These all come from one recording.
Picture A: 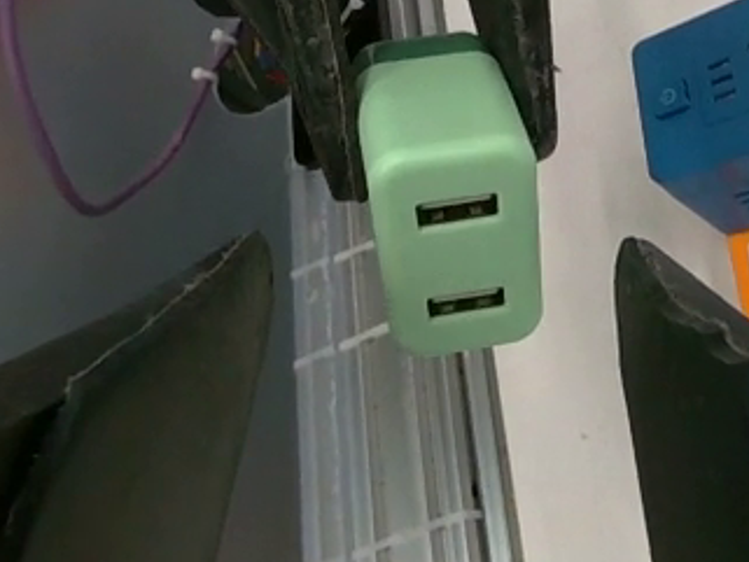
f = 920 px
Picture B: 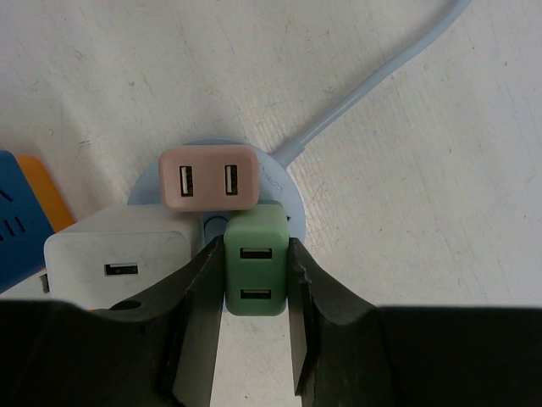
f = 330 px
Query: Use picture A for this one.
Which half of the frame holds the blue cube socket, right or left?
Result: right
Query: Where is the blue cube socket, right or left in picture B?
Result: left
